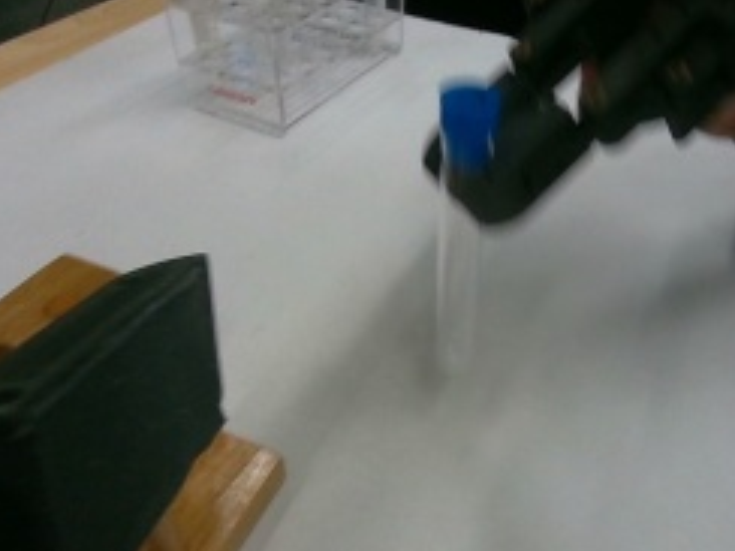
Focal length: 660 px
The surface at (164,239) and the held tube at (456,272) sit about 18.4 centimeters from each other.
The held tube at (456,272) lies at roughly 22.8 centimeters from the camera.
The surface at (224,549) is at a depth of 21.8 centimeters.
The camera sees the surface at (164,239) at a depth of 35.3 centimeters.
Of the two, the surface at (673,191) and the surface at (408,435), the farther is the surface at (673,191).
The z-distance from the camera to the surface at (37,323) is 19.2 centimeters.
